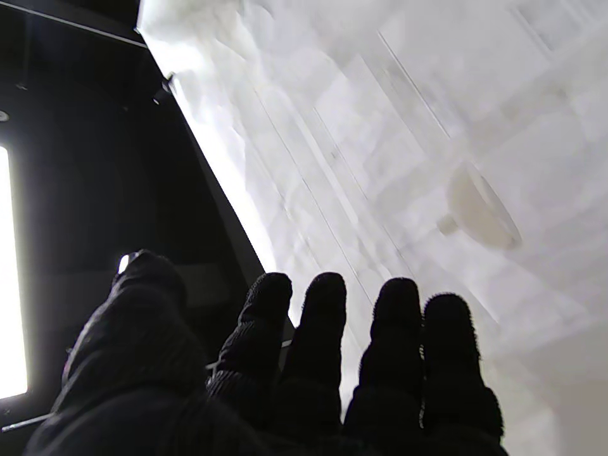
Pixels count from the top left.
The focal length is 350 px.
the surface at (197,294) camera distance: 2513 mm.
the surface at (174,54) depth beyond the surface at (461,139): 436 mm.
the surface at (52,49) distance from the surface at (174,54): 2491 mm.
closer: the surface at (52,49) or the surface at (472,249): The surface at (472,249).
estimated depth of the surface at (272,260): 839 mm.
3D dist the surface at (197,294) to the surface at (461,139): 2317 mm.
